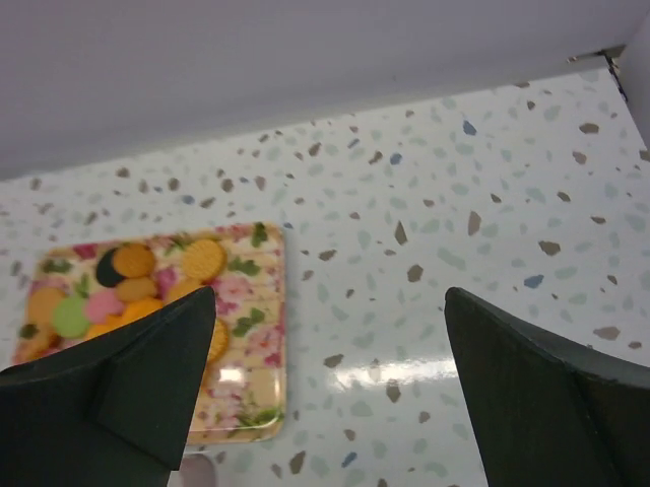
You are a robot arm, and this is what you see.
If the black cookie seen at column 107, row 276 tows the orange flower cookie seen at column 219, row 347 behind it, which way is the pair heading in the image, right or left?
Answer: left
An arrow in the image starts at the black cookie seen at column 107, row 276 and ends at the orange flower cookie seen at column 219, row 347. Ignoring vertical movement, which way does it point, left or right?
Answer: right
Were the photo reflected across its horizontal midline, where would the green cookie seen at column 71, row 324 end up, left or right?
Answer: left
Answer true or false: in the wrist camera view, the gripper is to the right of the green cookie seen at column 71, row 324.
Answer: true
